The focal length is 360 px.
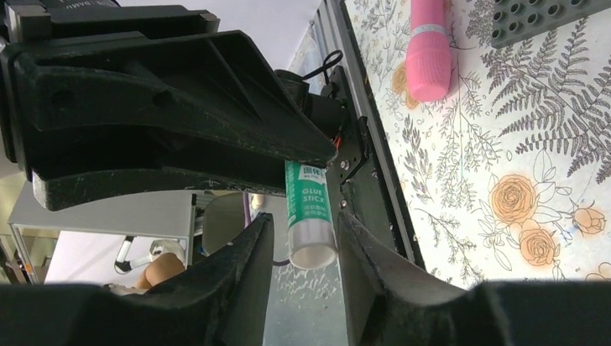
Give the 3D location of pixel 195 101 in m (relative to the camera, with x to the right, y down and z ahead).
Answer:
(-0.044, -0.028, 0.143)

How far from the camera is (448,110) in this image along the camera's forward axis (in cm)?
36.3

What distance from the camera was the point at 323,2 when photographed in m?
0.718

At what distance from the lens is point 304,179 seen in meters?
0.165

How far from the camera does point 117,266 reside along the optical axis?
9.179 feet

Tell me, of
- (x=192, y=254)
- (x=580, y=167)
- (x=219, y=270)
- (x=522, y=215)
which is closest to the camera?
(x=219, y=270)

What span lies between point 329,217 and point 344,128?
1.305ft

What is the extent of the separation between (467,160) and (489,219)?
59mm

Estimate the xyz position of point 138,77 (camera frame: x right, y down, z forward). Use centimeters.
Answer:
(-6.1, -3.4, 13.1)

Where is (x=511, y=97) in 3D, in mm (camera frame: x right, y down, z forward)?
(172, -63, 299)

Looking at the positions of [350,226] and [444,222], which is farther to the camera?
[444,222]

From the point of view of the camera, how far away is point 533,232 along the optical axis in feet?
0.874

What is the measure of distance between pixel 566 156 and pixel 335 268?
33.7cm

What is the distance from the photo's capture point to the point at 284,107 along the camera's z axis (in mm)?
179

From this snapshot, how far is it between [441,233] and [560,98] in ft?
0.501

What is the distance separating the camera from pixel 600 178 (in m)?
0.231

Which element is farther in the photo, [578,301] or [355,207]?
[355,207]

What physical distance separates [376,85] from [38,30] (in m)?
0.426

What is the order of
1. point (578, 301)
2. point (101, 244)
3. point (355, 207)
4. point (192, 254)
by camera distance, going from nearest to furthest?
point (578, 301)
point (355, 207)
point (192, 254)
point (101, 244)

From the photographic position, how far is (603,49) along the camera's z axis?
0.788 ft

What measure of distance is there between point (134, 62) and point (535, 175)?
10.90 inches

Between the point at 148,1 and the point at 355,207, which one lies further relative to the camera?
the point at 148,1

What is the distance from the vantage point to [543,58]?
0.911 feet
